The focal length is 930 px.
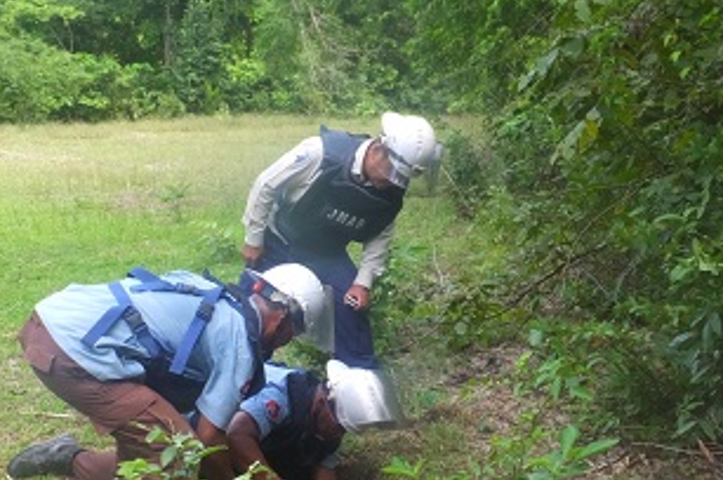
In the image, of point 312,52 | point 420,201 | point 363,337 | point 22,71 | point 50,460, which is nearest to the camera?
point 50,460

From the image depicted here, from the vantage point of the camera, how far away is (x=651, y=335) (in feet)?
10.8

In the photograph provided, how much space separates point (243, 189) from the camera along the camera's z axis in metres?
8.88

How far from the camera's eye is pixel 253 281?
3.67m

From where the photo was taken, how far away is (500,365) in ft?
15.7

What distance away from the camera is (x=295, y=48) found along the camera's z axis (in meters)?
13.6

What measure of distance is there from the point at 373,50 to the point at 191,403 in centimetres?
1016

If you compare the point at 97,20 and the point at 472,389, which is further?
the point at 97,20

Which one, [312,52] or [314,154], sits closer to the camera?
[314,154]

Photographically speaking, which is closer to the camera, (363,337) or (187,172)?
(363,337)

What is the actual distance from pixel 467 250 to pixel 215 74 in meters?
10.1

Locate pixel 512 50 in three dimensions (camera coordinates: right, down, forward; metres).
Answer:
(1.08, -1.34, 6.74)

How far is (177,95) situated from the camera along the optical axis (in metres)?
16.1

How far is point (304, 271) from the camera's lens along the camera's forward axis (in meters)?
3.73

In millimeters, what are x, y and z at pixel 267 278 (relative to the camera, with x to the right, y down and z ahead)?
(-372, 157, 3663)

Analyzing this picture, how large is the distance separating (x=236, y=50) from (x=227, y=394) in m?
12.6

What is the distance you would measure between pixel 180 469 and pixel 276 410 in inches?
71.4

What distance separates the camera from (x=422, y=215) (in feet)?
28.2

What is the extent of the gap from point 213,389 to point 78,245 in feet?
15.7

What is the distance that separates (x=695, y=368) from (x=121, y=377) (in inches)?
77.3

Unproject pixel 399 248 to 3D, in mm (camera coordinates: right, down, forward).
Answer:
(218, 53, 5347)

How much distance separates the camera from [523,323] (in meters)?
3.33

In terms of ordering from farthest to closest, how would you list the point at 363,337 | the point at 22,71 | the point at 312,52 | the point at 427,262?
the point at 22,71, the point at 312,52, the point at 427,262, the point at 363,337
